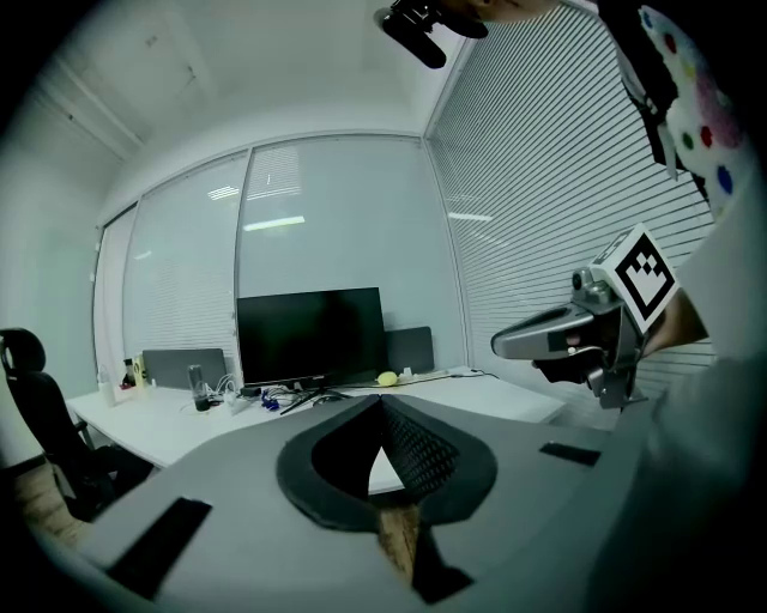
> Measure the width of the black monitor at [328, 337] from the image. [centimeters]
35.7 centimeters.
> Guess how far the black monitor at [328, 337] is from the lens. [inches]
28.9 inches.
